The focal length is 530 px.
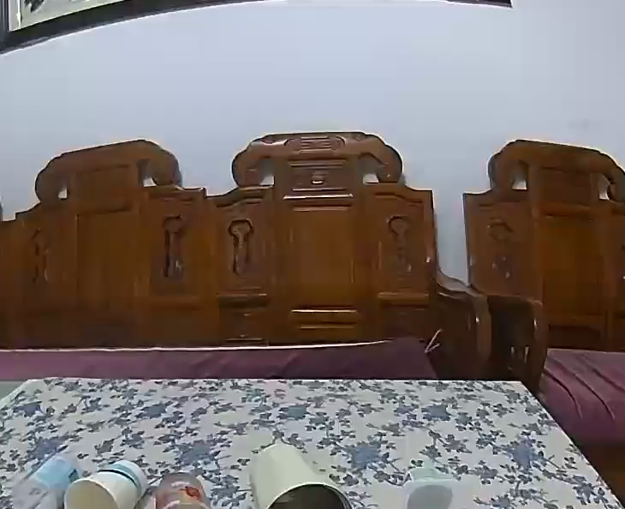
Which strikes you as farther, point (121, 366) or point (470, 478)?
point (121, 366)

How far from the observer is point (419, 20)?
1610mm

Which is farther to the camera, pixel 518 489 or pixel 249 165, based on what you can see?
pixel 249 165

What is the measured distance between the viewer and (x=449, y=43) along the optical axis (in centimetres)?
161.2

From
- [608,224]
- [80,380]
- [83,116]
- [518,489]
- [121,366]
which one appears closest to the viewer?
[518,489]

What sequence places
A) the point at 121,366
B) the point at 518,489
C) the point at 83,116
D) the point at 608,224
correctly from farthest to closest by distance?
the point at 83,116 > the point at 608,224 > the point at 121,366 > the point at 518,489

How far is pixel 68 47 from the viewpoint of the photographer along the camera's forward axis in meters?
1.664

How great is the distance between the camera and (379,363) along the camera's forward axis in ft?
4.459

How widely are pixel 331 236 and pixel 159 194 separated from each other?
0.565 m

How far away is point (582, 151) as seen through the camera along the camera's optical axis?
5.200 feet

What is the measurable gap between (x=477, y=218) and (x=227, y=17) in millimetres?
1017

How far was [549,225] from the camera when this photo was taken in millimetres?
1586

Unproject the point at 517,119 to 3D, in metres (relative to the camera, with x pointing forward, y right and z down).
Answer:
(1.619, 0.677, -0.472)

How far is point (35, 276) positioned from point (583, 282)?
1830mm

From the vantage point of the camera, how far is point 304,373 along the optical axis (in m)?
1.308

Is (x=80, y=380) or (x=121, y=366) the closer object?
(x=80, y=380)

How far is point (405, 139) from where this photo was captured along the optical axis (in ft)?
5.404

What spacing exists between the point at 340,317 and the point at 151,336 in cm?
59.1

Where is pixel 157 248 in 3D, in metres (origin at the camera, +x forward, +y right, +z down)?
(1.644, -0.491, -0.030)

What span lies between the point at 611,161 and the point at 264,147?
1.158 metres

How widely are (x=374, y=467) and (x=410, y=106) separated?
127.3 centimetres

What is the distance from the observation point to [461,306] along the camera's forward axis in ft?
3.709

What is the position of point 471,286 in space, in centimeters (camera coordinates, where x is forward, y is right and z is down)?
(161.4, 50.0, 8.0)
